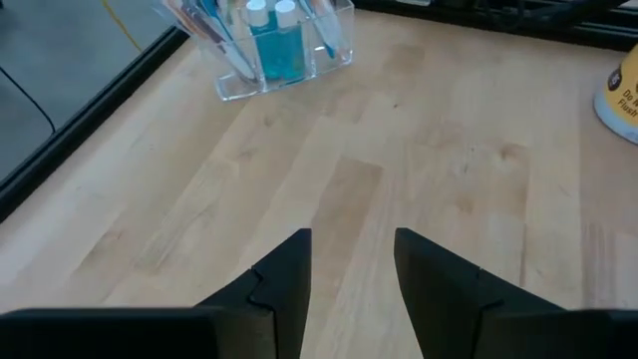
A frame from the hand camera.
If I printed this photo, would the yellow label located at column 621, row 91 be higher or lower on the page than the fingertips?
In the photo, the yellow label located at column 621, row 91 appears higher than the fingertips.
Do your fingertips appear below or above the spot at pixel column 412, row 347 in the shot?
The fingertips appear above the spot at pixel column 412, row 347 in the shot.
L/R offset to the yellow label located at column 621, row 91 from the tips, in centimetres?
To line the gripper up with the yellow label located at column 621, row 91, it needs to move 29.8 cm to the right.
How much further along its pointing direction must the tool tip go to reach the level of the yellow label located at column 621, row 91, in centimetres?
Along where the gripper points, the separation between its tips and the yellow label located at column 621, row 91 is 24.6 cm.
